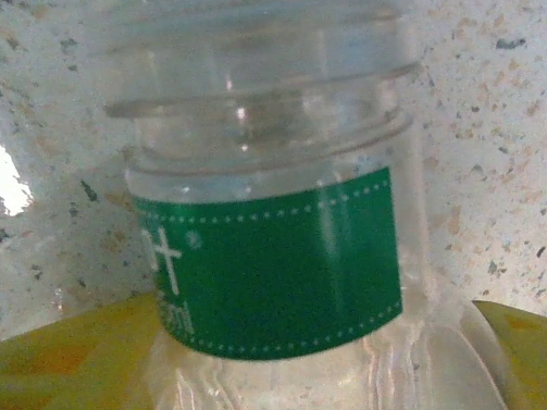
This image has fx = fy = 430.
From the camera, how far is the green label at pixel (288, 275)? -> Maybe 5.7 cm.
